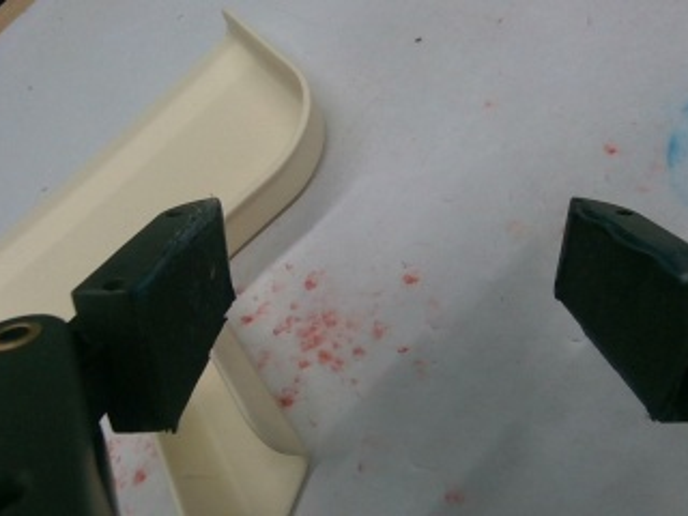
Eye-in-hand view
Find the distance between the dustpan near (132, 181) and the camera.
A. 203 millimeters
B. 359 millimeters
A. 203 millimeters

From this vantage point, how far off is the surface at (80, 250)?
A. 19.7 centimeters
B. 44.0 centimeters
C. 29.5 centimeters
A. 19.7 centimeters

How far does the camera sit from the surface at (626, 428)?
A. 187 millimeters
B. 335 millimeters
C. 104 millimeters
C. 104 millimeters

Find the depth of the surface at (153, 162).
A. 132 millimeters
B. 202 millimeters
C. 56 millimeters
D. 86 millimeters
B. 202 millimeters

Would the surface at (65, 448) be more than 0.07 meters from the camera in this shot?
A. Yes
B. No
B. No

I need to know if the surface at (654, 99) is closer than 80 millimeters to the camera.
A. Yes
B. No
B. No

